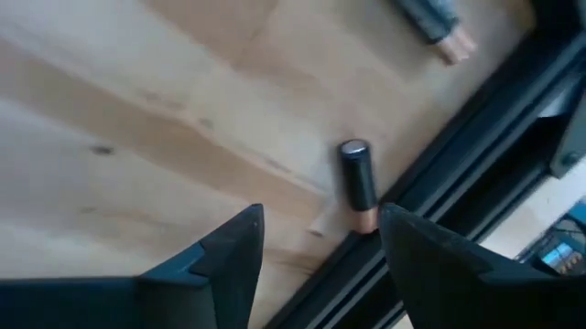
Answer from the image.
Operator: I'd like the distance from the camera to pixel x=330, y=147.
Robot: 0.129 m
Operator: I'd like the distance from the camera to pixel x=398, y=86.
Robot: 0.125 m
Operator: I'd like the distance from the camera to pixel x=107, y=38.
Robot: 0.083 m
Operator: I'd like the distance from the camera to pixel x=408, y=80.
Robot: 0.125 m
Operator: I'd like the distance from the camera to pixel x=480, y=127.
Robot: 0.137 m
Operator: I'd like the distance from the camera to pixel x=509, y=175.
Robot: 0.165 m
